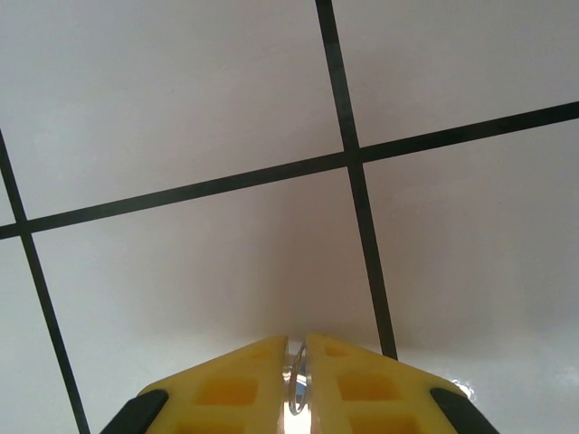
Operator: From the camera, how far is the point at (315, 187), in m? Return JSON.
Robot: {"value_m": 0.095}
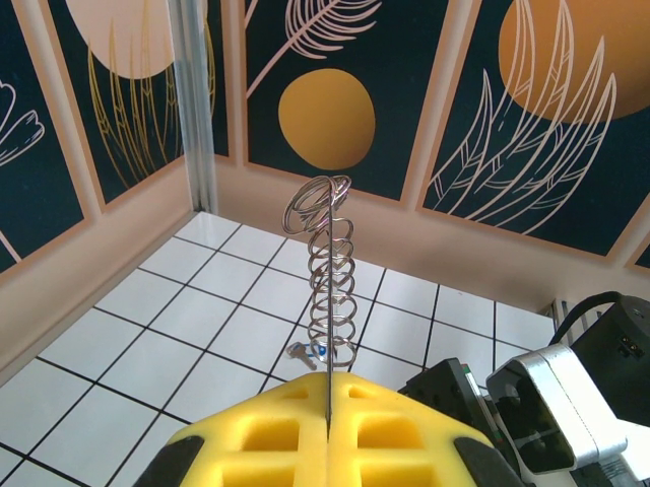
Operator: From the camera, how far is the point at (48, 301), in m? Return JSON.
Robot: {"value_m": 0.577}
